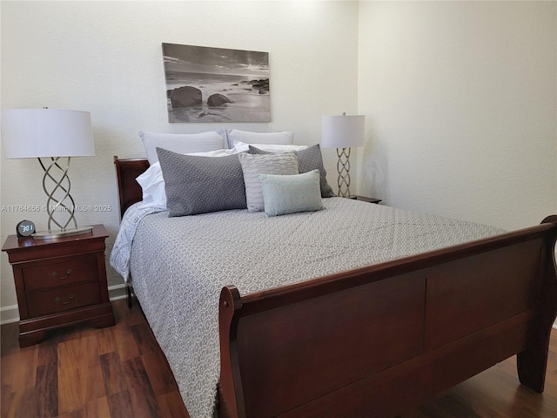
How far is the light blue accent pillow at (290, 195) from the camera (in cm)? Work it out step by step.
Edges: (262, 196), (320, 190)
Real span ≈ 35.5 cm
Apparent span = sqrt((320 - 262)^2 + (196 - 190)^2) = 58 px
Focal length ≈ 370 px
Depth = focal length * real span / apparent span = 370 * 35.5 / 58 = 226.5 cm
